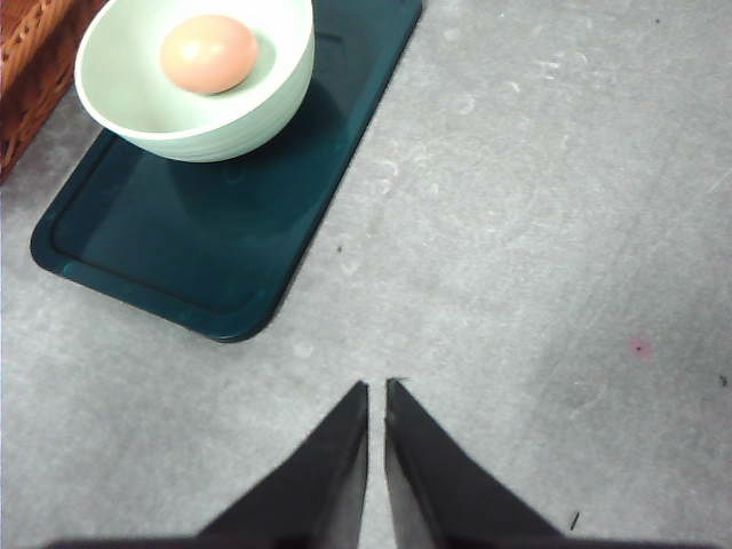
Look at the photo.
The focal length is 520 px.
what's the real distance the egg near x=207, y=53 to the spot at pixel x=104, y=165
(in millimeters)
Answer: 100 millimetres
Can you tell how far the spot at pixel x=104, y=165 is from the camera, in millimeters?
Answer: 330 millimetres
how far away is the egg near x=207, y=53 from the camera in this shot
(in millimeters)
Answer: 300 millimetres
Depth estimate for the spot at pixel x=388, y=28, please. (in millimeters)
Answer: 339 millimetres
